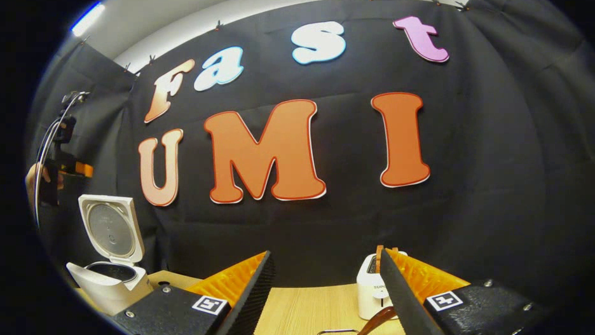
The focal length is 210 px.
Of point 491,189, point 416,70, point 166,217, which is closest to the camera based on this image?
point 491,189

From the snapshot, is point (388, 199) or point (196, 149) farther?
point (196, 149)

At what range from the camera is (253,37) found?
62.9cm

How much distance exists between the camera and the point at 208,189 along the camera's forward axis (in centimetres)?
56.2

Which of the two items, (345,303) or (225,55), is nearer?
(345,303)

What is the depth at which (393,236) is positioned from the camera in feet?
1.607

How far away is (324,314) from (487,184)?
61.0 centimetres

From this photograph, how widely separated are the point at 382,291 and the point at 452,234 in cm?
33.7

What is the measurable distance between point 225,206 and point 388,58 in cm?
71.6

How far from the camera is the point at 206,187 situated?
0.563 meters

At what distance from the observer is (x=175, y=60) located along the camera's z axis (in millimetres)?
697

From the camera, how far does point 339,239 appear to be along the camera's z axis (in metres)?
0.512

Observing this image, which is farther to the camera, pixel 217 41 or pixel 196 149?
pixel 217 41

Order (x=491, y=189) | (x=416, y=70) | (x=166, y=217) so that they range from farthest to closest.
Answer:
(x=166, y=217)
(x=416, y=70)
(x=491, y=189)

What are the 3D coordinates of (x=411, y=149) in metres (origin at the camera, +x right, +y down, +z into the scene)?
(0.302, -0.054, 0.476)

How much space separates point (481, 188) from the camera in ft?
1.316

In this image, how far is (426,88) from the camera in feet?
1.578

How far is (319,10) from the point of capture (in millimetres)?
603

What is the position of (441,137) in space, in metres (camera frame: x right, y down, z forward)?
(0.406, -0.097, 0.464)

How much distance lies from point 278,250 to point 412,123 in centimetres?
55.9

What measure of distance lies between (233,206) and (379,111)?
1.649 ft

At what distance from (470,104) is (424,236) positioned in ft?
1.642

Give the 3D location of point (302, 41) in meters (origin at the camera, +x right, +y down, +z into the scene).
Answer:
(0.001, -0.501, 0.582)
